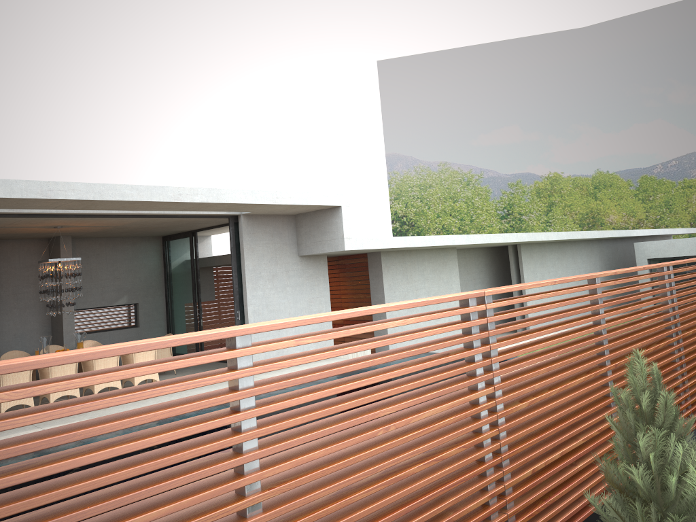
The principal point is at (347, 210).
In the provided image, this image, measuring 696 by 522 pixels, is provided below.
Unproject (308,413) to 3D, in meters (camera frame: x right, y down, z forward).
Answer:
(-0.18, 0.93, 2.74)

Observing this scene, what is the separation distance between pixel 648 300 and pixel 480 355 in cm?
316

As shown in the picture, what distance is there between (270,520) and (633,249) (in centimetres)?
2802

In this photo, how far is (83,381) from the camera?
205 cm

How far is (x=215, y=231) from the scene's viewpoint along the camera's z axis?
1607cm

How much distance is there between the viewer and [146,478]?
2.28m

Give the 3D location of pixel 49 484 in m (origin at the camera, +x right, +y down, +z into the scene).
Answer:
(-1.01, 0.92, 2.03)

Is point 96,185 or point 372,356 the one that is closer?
point 372,356

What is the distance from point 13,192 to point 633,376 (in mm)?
7708

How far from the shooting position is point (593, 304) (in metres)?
5.09

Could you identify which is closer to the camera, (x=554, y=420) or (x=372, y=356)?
(x=372, y=356)

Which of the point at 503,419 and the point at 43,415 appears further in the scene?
the point at 503,419

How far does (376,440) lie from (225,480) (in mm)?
951

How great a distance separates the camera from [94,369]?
10.7 metres

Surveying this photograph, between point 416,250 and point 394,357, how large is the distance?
13.2m

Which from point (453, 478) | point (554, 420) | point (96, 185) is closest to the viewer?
point (453, 478)

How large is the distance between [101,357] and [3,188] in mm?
6958

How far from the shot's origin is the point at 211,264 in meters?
15.8

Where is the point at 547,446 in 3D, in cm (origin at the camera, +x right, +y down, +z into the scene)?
(138, 163, 415)

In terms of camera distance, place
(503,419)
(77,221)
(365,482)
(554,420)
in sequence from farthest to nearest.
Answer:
(77,221) → (554,420) → (503,419) → (365,482)

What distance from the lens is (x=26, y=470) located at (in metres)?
1.91

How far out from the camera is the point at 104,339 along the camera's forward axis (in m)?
14.9

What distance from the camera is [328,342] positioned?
1360cm
